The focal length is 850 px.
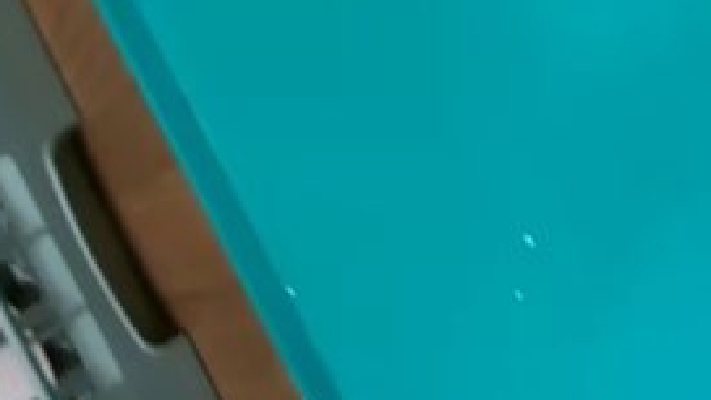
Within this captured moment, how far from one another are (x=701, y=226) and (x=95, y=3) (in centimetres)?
33.6

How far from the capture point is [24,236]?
19.26 inches

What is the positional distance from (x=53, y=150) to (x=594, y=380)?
1.091 feet

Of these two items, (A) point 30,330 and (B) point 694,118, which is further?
(A) point 30,330

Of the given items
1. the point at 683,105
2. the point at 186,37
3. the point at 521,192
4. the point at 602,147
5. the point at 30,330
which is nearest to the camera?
the point at 683,105

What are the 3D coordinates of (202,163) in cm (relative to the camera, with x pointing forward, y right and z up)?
(47.0, -8.6, 2.1)

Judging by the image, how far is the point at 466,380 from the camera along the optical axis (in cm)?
44.4

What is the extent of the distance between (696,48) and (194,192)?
28.7 centimetres

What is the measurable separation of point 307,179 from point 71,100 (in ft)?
0.58

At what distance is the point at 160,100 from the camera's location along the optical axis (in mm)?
461

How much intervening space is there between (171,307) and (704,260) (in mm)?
334

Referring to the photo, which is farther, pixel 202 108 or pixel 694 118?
pixel 202 108

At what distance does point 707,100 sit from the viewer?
1.061ft

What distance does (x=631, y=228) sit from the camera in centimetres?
36.2

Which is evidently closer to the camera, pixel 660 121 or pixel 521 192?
pixel 660 121

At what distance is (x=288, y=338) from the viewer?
1.608 feet

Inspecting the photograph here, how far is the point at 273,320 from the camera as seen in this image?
487 mm

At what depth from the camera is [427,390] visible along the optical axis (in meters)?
0.46

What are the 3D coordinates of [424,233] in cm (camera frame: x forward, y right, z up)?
(41.8, 3.3, -1.6)

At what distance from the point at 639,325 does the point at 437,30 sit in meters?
0.15

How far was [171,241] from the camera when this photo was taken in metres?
0.53

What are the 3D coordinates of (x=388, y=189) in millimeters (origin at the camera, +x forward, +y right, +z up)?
(418, 15, 6)

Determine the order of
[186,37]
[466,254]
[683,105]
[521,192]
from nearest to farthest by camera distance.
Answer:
[683,105] < [521,192] < [466,254] < [186,37]
